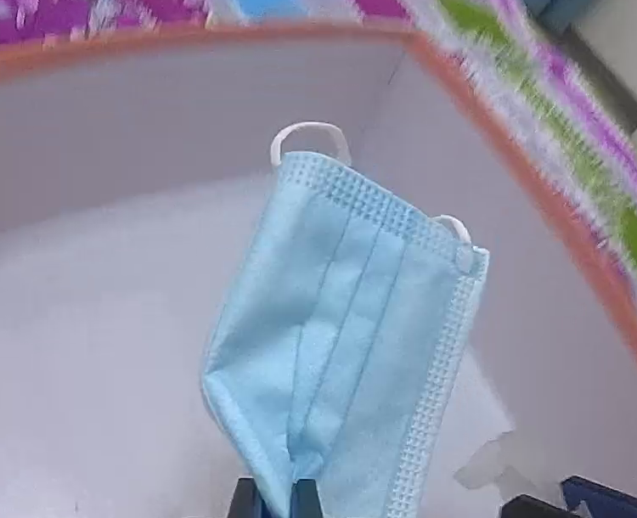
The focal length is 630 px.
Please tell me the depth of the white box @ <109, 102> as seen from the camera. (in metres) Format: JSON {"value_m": 0.274}
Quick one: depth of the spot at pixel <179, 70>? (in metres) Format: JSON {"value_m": 0.283}
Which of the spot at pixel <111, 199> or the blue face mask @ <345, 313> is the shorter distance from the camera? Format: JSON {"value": "blue face mask @ <345, 313>"}
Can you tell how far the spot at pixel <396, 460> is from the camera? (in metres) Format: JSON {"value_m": 0.174}
